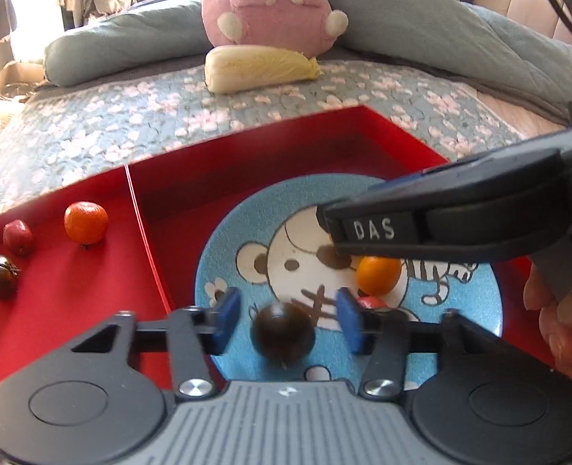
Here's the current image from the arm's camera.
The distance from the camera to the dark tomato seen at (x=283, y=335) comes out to 134mm.
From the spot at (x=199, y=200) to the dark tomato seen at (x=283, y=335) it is 164mm.
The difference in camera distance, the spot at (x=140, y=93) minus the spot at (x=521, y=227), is 442mm.
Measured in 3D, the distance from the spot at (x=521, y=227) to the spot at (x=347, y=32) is 806mm.
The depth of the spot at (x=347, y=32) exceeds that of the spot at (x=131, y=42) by 104mm.
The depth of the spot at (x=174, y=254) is 230mm.
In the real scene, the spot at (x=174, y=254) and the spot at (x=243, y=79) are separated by 349mm, point to point.
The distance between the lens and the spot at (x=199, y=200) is 261mm.
